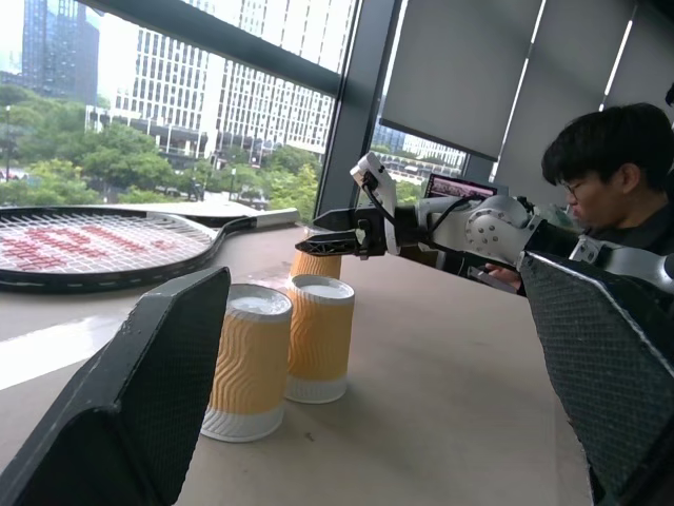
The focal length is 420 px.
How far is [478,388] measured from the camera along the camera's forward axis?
39.6 cm

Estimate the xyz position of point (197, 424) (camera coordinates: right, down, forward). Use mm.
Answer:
(-27, 32, 79)

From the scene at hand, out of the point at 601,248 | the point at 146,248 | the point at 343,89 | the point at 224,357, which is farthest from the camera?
the point at 343,89

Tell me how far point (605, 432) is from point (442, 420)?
0.286 meters

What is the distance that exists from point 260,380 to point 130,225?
0.454 meters

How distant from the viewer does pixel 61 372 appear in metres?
0.286

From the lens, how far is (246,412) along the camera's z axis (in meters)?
0.263

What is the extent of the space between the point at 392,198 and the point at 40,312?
34.4 centimetres

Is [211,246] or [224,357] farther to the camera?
[211,246]

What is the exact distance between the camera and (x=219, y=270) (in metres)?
0.097

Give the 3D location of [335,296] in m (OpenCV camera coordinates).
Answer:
(-0.004, 0.032, 0.325)

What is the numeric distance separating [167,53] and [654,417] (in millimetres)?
1422

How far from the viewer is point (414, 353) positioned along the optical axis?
0.439 meters

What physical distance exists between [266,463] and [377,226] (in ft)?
0.919

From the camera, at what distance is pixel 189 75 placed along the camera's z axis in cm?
127.8

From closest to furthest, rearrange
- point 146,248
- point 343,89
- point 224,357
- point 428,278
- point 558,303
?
point 558,303 < point 224,357 < point 146,248 < point 428,278 < point 343,89

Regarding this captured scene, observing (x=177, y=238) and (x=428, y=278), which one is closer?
(x=177, y=238)

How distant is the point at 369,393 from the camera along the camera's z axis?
352 millimetres

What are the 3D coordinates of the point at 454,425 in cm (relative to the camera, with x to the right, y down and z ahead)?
(9.0, 13.5, 33.1)

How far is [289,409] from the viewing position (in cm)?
30.7

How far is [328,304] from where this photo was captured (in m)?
0.313

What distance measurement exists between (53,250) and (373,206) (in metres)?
0.363

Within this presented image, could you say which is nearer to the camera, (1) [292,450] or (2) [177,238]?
(1) [292,450]
